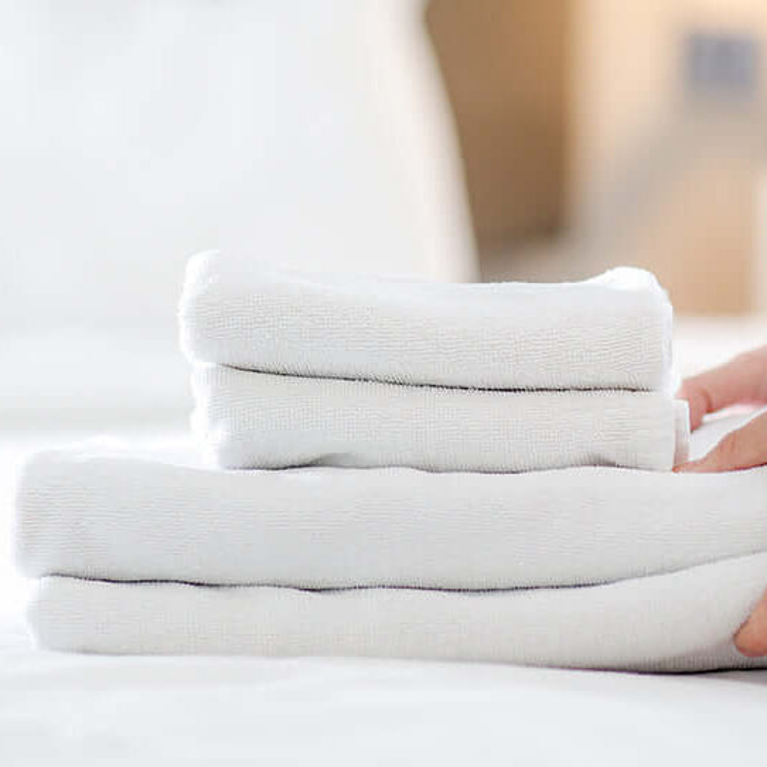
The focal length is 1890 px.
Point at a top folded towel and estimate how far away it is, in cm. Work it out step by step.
Pixel: (430, 329)
Edges: (180, 312), (668, 341)
Size in the image = √((668 − 180)² + (341 − 312)²) = 489 px
Real size ≈ 23.0 cm
Depth = focal length × real size / size in the image = 1890 × 23.0 / 489 = 88.9 cm
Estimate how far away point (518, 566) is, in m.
0.867
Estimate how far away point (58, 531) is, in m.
0.862
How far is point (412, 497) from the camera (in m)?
0.863
